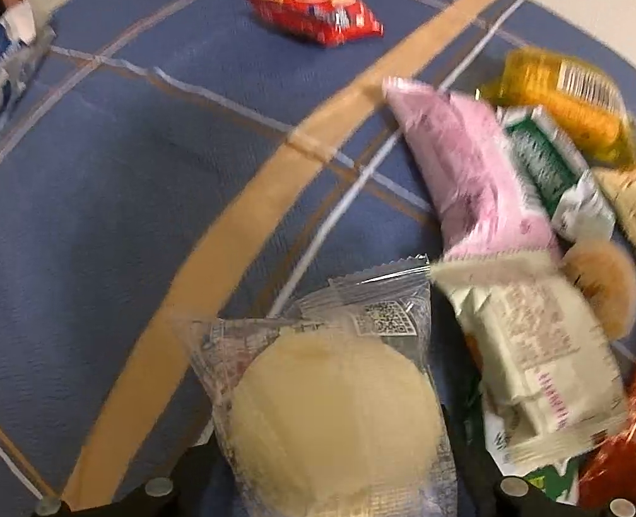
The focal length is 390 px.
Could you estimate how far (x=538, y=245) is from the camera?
154 millimetres

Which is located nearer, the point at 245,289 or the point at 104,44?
the point at 245,289

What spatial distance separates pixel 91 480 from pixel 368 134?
211mm

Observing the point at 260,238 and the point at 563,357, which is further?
the point at 260,238

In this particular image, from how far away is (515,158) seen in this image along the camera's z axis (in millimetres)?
158

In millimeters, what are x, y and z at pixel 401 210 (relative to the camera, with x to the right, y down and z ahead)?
(39, -23, 178)

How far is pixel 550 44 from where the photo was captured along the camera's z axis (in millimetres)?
275

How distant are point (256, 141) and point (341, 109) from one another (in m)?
0.052

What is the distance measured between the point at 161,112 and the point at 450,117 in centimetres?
15.9

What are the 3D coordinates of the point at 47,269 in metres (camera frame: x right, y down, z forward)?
(-0.136, 0.001, 0.161)

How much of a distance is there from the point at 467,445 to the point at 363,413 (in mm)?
30

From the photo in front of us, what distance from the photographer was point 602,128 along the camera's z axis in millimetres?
173

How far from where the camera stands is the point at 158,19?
0.857 ft

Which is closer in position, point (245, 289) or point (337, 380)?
point (337, 380)

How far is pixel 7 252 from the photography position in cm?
16.5

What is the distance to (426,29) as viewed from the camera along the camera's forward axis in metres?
0.258

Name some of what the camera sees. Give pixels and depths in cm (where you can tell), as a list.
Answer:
- pink pillow packet [466,170]: 15.2 cm
- clear wrapper [335,422]

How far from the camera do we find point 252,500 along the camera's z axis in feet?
0.252
